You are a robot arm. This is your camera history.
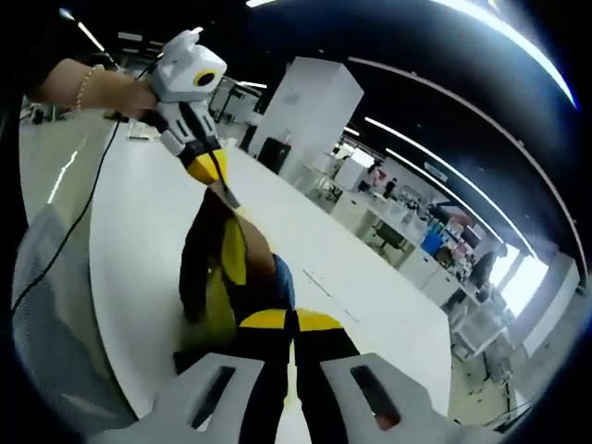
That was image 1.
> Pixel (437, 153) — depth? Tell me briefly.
3.91 meters.
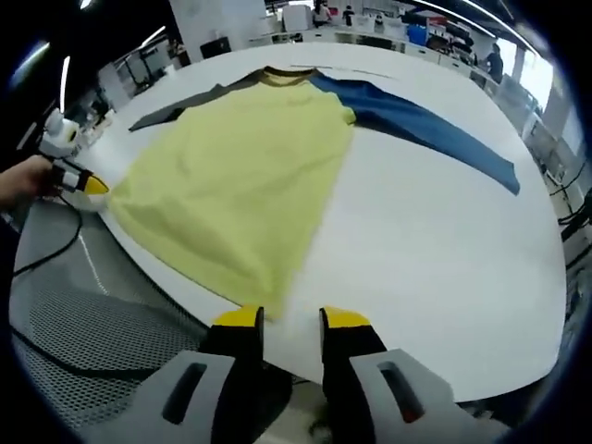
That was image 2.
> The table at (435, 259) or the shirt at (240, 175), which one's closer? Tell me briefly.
The table, it seems.
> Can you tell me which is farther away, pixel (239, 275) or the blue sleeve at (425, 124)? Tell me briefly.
The blue sleeve at (425, 124) is farther.
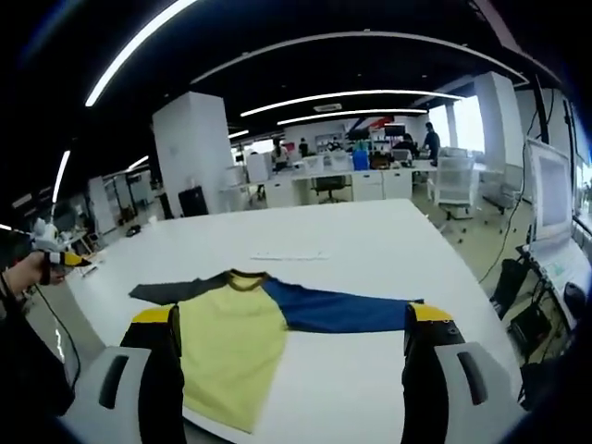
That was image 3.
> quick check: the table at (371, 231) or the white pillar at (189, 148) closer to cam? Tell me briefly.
The table is closer.
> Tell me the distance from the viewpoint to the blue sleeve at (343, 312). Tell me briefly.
0.40 meters from the camera.
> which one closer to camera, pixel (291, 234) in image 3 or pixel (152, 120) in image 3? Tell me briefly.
Pixel (291, 234) in image 3 is nearer.
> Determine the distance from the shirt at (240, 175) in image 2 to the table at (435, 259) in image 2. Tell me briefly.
I get 0.20 meters.
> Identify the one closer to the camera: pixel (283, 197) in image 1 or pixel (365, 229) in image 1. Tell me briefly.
pixel (283, 197) in image 1
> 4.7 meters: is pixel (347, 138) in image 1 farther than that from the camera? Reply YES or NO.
YES.
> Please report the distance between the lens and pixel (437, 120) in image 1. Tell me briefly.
Its depth is about 2.49 meters.
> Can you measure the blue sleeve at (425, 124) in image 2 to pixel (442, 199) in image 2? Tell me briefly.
Somewhere around 0.14 meters.
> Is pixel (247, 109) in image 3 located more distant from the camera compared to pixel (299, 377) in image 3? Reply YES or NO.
YES.
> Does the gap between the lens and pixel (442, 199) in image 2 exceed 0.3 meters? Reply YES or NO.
NO.
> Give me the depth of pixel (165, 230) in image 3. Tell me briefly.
It's 1.30 meters away.
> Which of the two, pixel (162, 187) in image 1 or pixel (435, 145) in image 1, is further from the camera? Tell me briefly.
Farther: pixel (435, 145) in image 1
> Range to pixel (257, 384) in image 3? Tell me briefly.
0.25 meters or so.
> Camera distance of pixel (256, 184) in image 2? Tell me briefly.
It's 0.18 meters away.
